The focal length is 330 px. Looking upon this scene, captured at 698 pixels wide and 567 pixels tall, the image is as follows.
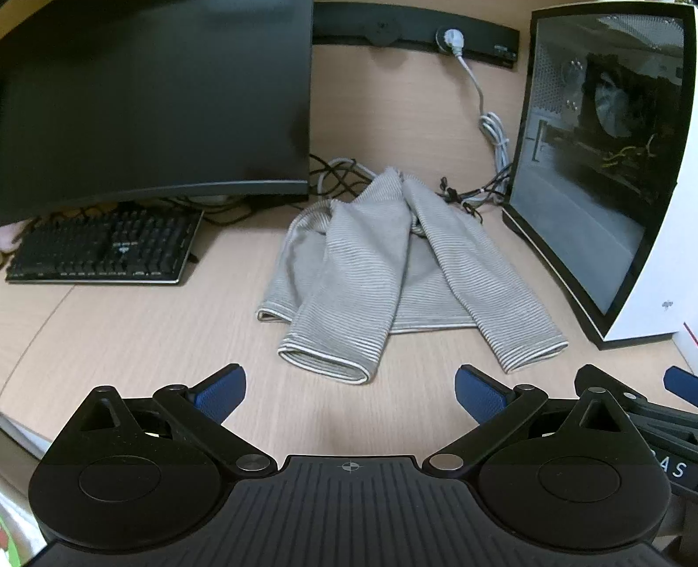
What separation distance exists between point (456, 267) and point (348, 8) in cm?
45.5

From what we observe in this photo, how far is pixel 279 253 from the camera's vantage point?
0.438m

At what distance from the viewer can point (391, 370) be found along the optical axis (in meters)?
0.314

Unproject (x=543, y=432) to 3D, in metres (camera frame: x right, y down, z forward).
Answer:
(0.060, 0.046, 0.080)

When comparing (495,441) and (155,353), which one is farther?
(155,353)

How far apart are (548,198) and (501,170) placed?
159mm

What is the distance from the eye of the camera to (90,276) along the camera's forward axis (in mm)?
369

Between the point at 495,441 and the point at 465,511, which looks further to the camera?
the point at 495,441

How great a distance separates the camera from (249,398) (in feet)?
0.912

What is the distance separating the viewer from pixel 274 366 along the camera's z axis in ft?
1.013

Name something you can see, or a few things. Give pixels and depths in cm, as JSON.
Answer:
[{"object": "black keyboard", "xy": [102, 248], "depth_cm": 39.1}, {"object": "dark monitor", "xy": [150, 99], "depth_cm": 32.8}]

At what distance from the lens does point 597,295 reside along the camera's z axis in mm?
330

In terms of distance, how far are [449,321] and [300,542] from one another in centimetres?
34.4

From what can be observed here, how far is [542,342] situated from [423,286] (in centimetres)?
16.3

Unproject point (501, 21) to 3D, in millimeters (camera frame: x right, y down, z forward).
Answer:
(277, -475, 404)

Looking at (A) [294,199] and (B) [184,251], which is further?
(A) [294,199]

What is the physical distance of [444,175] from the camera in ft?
2.002

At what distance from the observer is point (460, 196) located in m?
0.593
